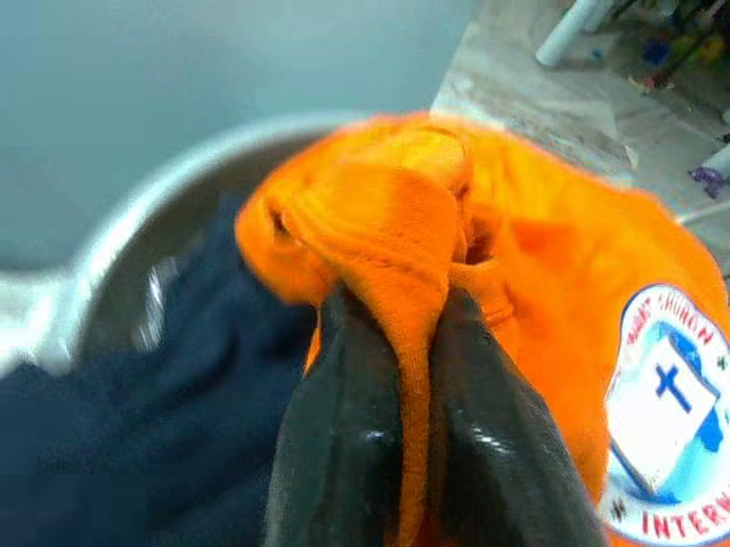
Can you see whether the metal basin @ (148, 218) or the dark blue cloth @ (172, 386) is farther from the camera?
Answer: metal basin
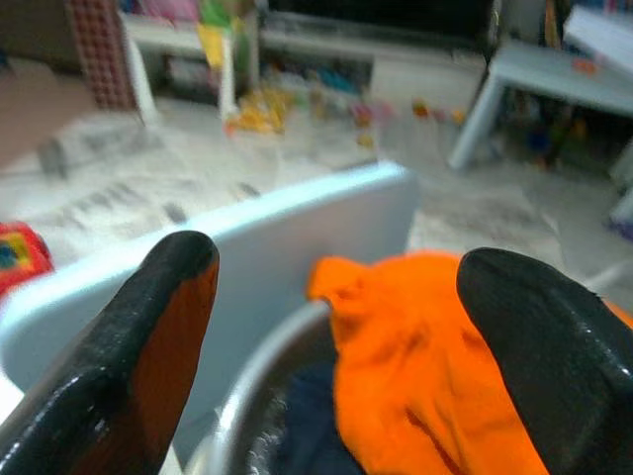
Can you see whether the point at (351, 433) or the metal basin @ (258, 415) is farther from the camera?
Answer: metal basin @ (258, 415)
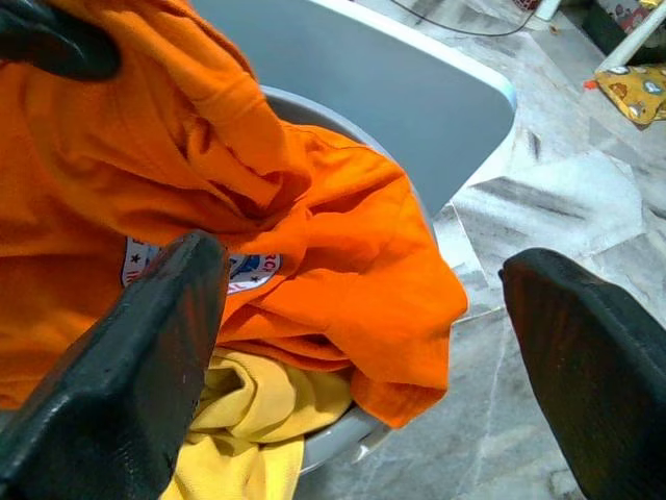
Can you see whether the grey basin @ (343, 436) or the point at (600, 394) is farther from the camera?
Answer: grey basin @ (343, 436)
